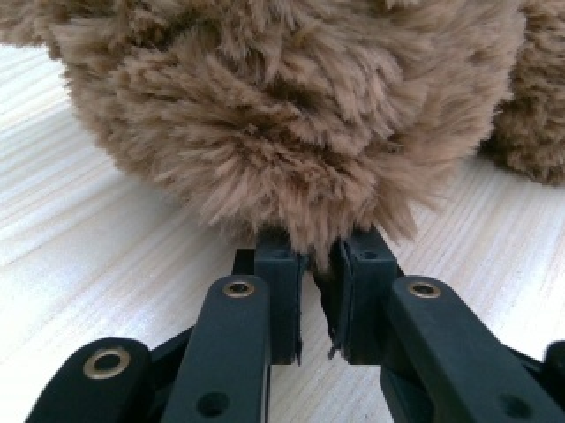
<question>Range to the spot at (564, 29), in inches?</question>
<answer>It's about 5.0 inches away.</answer>
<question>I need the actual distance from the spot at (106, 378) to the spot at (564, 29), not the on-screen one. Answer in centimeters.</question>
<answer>It comes to 16.3 centimeters.</answer>
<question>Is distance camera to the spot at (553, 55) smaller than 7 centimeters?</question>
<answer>No</answer>
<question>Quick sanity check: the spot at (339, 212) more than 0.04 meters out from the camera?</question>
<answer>Yes</answer>
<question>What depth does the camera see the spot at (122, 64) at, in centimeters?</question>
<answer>That's 7.9 centimeters.</answer>
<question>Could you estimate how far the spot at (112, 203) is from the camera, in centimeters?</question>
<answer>Maybe 15.0 centimeters.</answer>
